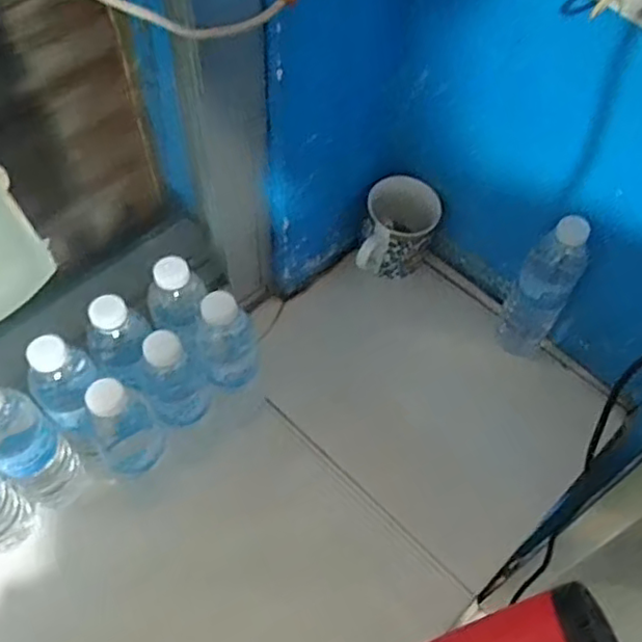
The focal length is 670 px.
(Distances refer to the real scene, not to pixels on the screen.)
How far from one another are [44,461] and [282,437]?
25.2 centimetres

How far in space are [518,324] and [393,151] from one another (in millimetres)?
252

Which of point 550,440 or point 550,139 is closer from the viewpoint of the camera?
point 550,139

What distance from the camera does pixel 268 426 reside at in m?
0.75

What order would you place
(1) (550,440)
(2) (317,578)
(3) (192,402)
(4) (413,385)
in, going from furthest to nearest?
1. (4) (413,385)
2. (1) (550,440)
3. (2) (317,578)
4. (3) (192,402)

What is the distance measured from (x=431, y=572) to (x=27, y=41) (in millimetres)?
698

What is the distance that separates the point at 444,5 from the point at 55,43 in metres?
0.41

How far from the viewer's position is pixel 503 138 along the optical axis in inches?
27.50

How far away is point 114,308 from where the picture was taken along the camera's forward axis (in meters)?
0.59

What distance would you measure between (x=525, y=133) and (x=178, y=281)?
37.1 cm

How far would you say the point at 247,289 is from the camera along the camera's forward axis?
0.80 m

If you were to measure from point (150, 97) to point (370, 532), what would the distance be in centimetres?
56.5

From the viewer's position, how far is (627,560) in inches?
53.57

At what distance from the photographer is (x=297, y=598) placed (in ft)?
2.25

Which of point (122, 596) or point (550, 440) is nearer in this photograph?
point (122, 596)

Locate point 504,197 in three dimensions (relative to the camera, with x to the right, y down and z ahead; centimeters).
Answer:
(20.5, -13.7, 75.0)

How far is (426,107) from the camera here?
28.66 inches

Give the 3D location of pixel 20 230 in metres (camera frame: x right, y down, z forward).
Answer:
(-0.231, -0.069, 0.526)

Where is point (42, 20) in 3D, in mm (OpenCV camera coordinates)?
(-288, -309, 719)

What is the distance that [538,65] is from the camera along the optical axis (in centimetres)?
62.2

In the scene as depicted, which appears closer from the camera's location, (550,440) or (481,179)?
(481,179)

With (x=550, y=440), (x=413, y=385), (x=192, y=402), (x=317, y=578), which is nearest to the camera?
(x=192, y=402)

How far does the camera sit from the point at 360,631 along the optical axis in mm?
670
